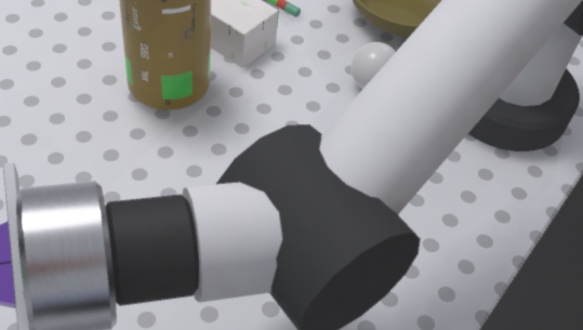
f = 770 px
Q: Point column 253, row 16: more than 60 inches from the lens or not? Reply YES or NO.
A: NO
Q: How far away from the viewer does the jar at column 166, row 21 sit? Answer in inches.
A: 22.4 inches
Q: I'd like the distance from the camera to point column 236, row 60. Answer in inches.
A: 27.1 inches
Q: How far from the camera would you say point column 168, row 73 is? Answer in inches.
A: 24.0 inches
Q: Compute the depth difference, point column 575, row 21 minus point column 79, row 316. Answer in inches.
A: 6.8 inches
Q: What's the z-distance of point column 423, row 176 from the camera? Answer in inches.
A: 17.0 inches
Q: Give me the depth of point column 162, row 243. Answer in inches.
A: 15.2 inches
Q: Distance from point column 168, row 73 to the jar at column 166, row 21? Answer in inches.
A: 2.0 inches
